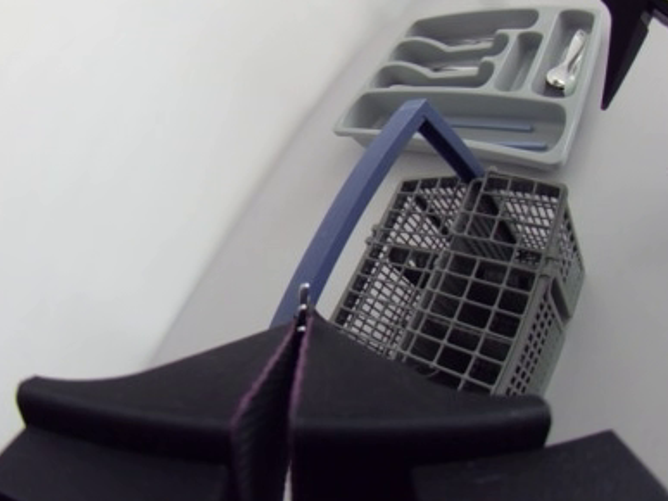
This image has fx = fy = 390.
What's the additional depth of point (9, 374) compared with point (548, 265)? Report lengths in meters. A rough figure will do.
Answer: by 0.32m
Say which is more distant from the camera: point (94, 317) or point (485, 161).
Answer: Point (94, 317) is more distant.
Which has the larger distance to the camera, point (294, 145) or point (100, 265)?
Answer: Point (294, 145) is more distant.
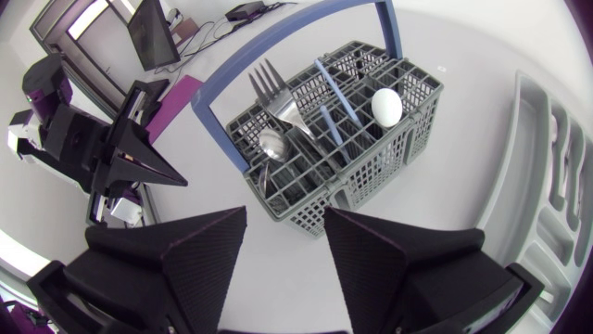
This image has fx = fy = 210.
What's the additional depth of point (294, 136) compared with point (342, 223)? Report lengths in meters. A rough figure will do.
Answer: by 0.11m
Say which is more distant from the camera: point (247, 236) or point (300, 265).
Answer: Point (247, 236) is more distant.
Which has the larger distance to the camera, point (411, 147) or point (391, 44)?
Answer: Point (411, 147) is more distant.
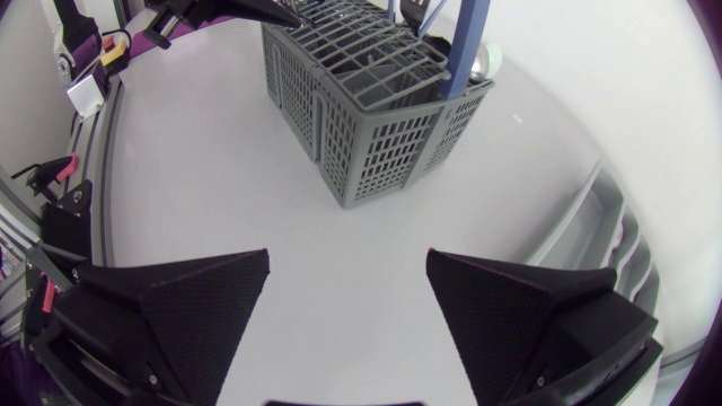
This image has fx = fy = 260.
What's the additional depth of point (520, 129) compared with point (393, 164)? Report lengths in meters. A rough figure will do.
Answer: by 0.16m
Say which is more distant from the camera: point (557, 243) or point (393, 283).
Answer: Point (557, 243) is more distant.
Which has the larger distance to the camera, point (342, 334) or point (305, 254)?
Answer: Point (305, 254) is more distant.
